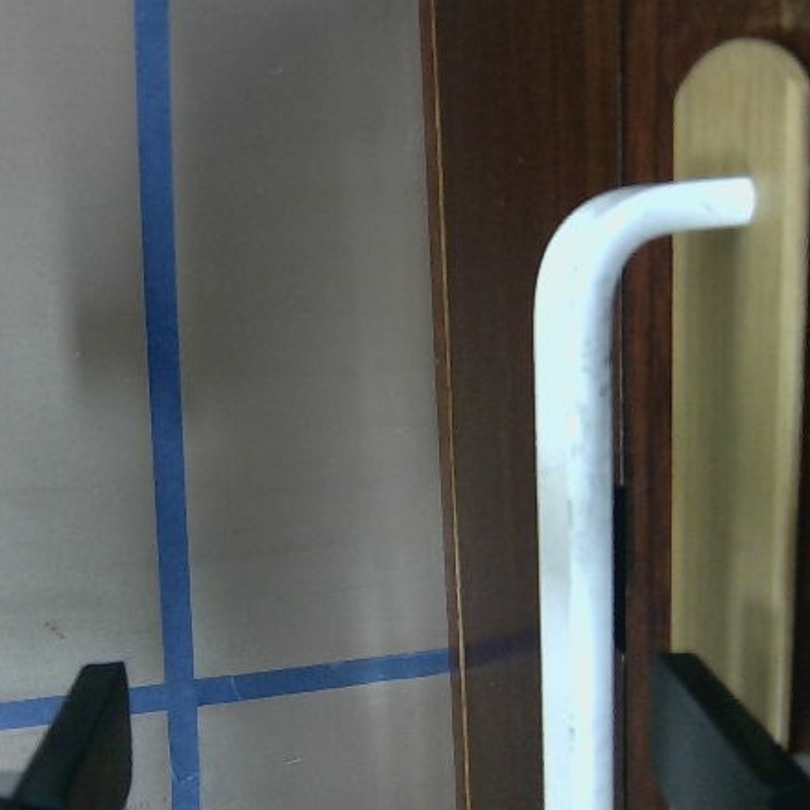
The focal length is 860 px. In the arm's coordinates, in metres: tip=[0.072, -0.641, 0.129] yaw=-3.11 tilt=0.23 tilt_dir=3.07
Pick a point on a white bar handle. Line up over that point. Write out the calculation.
White bar handle: pixel (580, 513)
Where the gripper would land: (267, 488)
Error right in the image ≈ 0.025 m
Error up in the image ≈ 0.037 m (measured in the arm's xy plane; from this camera angle, the point appears below the landing spot)
Image right, in the arm's axes = (cos(yaw), sin(yaw)) = (cos(-3.11), sin(-3.11)) = (-1.000, -0.032)
Image up, in the arm's axes = (-sin(yaw), cos(yaw)) = (0.032, -1.000)
Move = error right × image right + error up × image up = 0.025 × (-1.000, -0.032) + 0.037 × (0.032, -1.000) = (-0.024, -0.038) m
Target = tip + move = (0.072, -0.641) + (-0.024, -0.038) = (0.048, -0.679) m
Distance to move = √((-0.024)² + (-0.038)²) = 0.045 m
Lined up before moving (within 0.02 m)? 0.045 ≥ 0.02, so no
